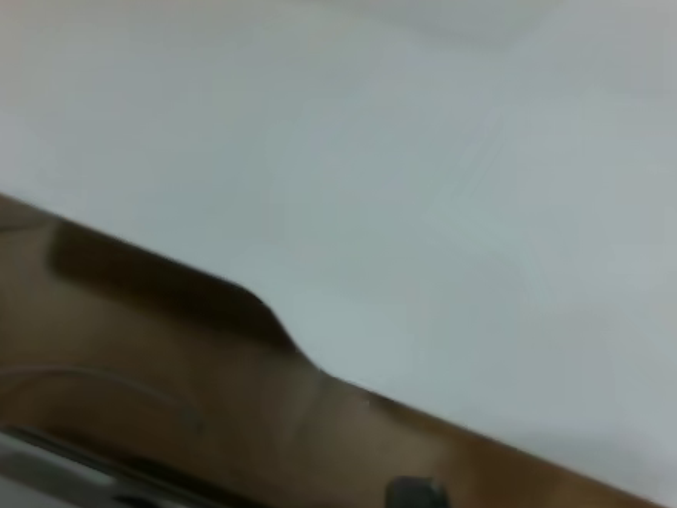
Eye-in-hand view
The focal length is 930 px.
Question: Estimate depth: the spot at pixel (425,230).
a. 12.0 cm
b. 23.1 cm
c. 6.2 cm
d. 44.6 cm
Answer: d.

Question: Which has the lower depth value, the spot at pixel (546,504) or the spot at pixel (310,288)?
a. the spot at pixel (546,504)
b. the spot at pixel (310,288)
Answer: b.

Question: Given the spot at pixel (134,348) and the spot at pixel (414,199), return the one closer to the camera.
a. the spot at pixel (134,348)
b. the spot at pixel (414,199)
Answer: b.

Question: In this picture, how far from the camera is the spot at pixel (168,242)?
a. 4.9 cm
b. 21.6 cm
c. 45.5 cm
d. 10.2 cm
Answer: c.

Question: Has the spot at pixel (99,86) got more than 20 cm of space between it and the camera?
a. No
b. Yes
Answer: b.

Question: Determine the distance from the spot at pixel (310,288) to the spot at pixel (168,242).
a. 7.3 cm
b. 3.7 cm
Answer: a.

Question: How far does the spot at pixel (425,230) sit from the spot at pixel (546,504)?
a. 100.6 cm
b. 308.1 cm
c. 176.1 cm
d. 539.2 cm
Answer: a.

